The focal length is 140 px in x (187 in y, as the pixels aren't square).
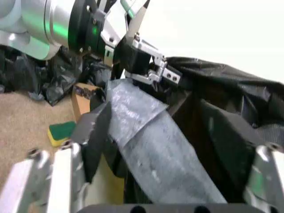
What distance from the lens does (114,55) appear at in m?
0.20

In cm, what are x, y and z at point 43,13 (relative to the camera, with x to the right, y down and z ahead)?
(-12.1, -8.8, 17.7)

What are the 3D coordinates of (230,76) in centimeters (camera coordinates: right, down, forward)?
(11.5, -3.1, 18.1)

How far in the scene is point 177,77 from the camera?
0.22 m

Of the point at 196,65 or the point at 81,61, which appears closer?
the point at 196,65

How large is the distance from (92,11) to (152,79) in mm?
104

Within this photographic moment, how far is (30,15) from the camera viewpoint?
179 millimetres

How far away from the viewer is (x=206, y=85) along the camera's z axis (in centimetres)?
20.6

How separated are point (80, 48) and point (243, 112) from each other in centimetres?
22.0

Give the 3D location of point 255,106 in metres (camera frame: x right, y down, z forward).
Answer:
(0.141, -0.002, 0.175)

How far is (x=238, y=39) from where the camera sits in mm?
426

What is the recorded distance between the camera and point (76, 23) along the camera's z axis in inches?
7.11

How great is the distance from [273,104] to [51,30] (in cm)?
28.0

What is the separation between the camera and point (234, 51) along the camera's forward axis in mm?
433

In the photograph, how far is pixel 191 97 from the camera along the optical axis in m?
0.22

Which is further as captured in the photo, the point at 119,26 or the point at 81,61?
the point at 81,61

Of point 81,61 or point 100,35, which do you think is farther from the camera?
point 81,61

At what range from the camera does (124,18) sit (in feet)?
0.62

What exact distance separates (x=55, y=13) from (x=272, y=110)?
0.28 m

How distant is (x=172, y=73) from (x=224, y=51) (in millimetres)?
338

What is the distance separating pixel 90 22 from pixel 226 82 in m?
0.19
